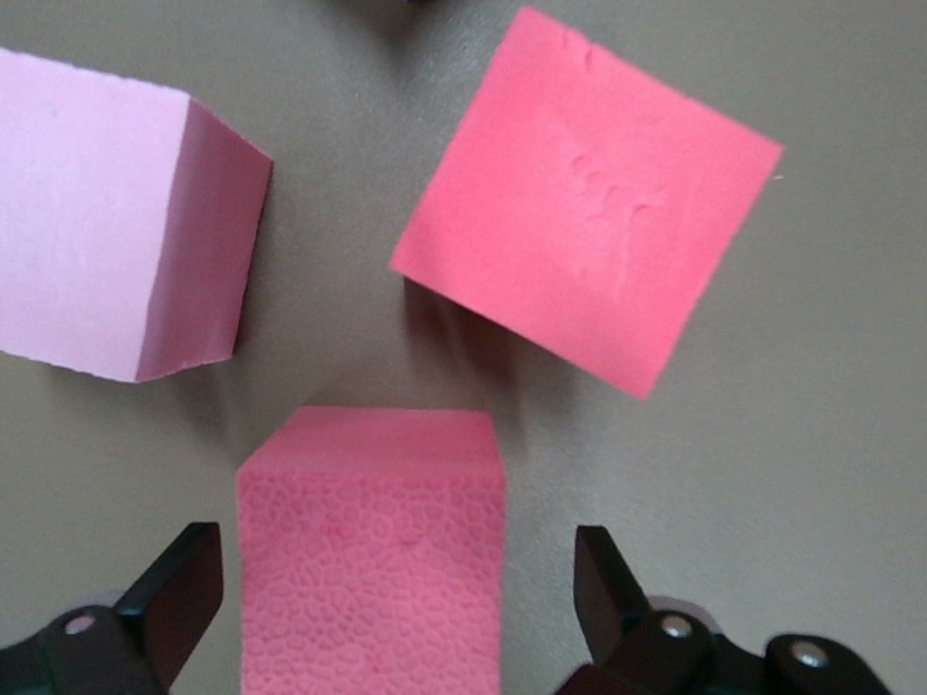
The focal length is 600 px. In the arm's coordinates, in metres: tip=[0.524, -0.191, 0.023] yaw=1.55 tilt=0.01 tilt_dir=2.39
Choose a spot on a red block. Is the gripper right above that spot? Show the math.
Red block: pixel (371, 535)
Where the gripper would land: (398, 559)
Gap right in the image ≈ -0.003 m
Gap up in the image ≈ 0.020 m
Image right, in the arm's axes = (cos(yaw), sin(yaw)) = (cos(1.55), sin(1.55)) = (0.021, 1.000)
Image up, in the arm's axes = (-sin(yaw), cos(yaw)) = (-1.000, 0.021)
Move = gap right × image right + gap up × image up = -0.003 × (0.021, 1.000) + 0.020 × (-1.000, 0.021) = (-0.020, -0.003) m
New position = tip + move = (0.524, -0.191) + (-0.020, -0.003) = (0.504, -0.194) m
Distance to move = √((-0.020)² + (-0.003)²) = 0.02022 m
Lined up (within 0.02 m)? 0.02022 ≥ 0.02, so no
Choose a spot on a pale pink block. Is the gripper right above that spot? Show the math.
Pale pink block: pixel (82, 210)
Where the gripper would land: (398, 559)
Gap right in the image ≈ -0.061 m
Gap up in the image ≈ 0.092 m
Image right, in the arm's axes = (cos(yaw), sin(yaw)) = (cos(1.55), sin(1.55)) = (0.021, 1.000)
Image up, in the arm's axes = (-sin(yaw), cos(yaw)) = (-1.000, 0.021)
Move = gap right × image right + gap up × image up = -0.061 × (0.021, 1.000) + 0.092 × (-1.000, 0.021) = (-0.093, -0.059) m
New position = tip + move = (0.524, -0.191) + (-0.093, -0.059) = (0.431, -0.250) m
Distance to move = √((-0.093)² + (-0.059)²) = 0.110 m
Lined up (within 0.02 m)? 0.110 ≥ 0.02, so no
